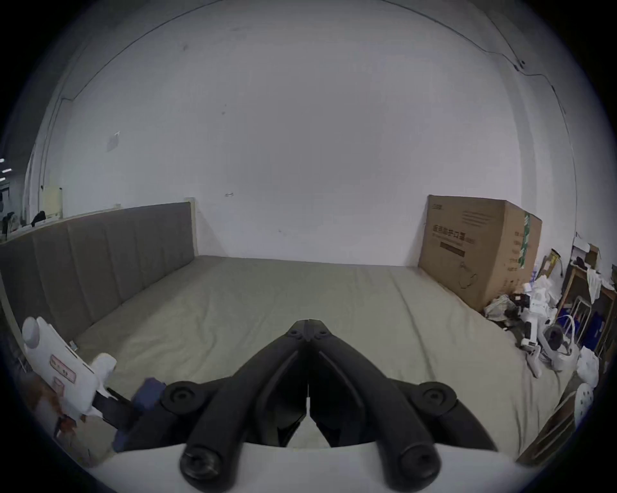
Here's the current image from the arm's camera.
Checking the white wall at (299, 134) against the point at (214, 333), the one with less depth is the point at (214, 333).
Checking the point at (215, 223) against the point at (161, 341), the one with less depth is the point at (161, 341).
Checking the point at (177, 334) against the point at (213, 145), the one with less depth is the point at (177, 334).
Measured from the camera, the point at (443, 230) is 86.0 centimeters away.
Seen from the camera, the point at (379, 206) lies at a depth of 101.4 centimeters.
